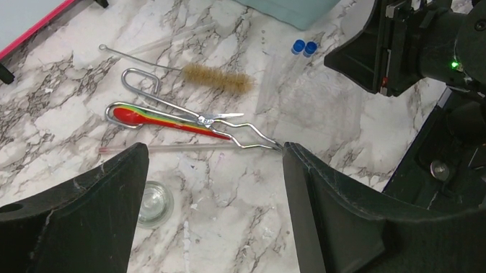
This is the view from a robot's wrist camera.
Question: What's the distance from the claw tips to the metal tweezers at pixel (205, 120)? No need to be exact.
Answer: 243 mm.

Question: The gripper must shift which way to line up with the blue cap at pixel (300, 45), left or right?
Answer: Right.

Question: What is the depth gap between the gripper fingertips and the blue cap at pixel (300, 45), along the approach direction only? No need to be exact.
Answer: 211 mm.

